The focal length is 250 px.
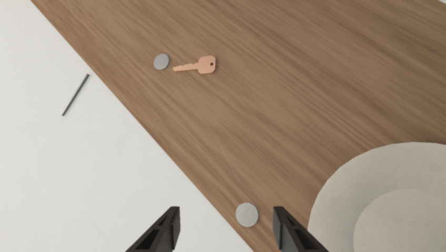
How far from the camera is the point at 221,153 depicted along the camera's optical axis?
26.3 centimetres

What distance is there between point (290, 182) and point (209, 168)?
0.085 meters

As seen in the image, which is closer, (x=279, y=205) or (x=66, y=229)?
(x=279, y=205)

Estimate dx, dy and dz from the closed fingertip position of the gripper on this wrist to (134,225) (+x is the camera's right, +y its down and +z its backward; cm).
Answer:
(-10.3, 6.4, -14.8)

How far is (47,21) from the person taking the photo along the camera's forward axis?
0.392 meters

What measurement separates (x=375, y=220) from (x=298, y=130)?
99 millimetres

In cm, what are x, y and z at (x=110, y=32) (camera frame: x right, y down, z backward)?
(-15.8, -13.1, -34.5)

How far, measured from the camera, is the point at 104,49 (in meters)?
0.342

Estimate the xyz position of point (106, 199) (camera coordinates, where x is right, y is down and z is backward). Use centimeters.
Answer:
(-14.0, 8.8, -29.7)

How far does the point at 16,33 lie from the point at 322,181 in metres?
0.515

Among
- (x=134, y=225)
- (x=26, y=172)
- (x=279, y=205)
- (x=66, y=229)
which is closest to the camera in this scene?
(x=279, y=205)

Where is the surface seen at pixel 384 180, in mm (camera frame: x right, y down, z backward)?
(135, 46, -206)

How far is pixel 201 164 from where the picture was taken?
0.267 m

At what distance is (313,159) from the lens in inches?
9.23

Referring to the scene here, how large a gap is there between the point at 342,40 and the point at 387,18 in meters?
0.044

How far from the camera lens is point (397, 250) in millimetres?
199

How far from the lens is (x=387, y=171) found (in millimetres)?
205

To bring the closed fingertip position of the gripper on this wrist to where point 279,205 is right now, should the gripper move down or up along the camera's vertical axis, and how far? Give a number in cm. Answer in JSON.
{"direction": "down", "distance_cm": 2.6}

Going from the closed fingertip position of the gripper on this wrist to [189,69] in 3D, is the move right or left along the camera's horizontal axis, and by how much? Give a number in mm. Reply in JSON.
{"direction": "left", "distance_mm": 42}

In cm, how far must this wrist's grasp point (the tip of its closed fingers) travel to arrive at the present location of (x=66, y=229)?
27.4

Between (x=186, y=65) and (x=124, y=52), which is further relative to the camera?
(x=124, y=52)

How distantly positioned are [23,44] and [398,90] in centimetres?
52.3

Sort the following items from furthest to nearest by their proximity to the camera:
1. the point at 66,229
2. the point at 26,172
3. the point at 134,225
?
the point at 26,172 > the point at 66,229 > the point at 134,225

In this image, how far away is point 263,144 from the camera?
25.1cm

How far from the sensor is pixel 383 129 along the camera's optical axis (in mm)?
222

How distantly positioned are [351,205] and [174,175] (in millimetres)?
178

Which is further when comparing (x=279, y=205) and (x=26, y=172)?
(x=26, y=172)
